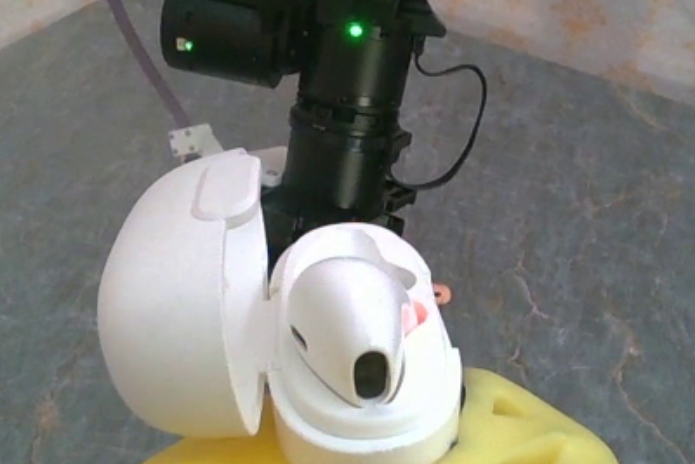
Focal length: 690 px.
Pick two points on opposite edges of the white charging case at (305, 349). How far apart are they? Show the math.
Actual span ≈ 4.0 cm
Edge pixels: (120, 234), (452, 441)
Span in pixels = √((452 - 120)² + (441 - 234)²) = 391 px
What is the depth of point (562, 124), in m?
0.636
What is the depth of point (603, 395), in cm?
41.6
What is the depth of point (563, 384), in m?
0.420
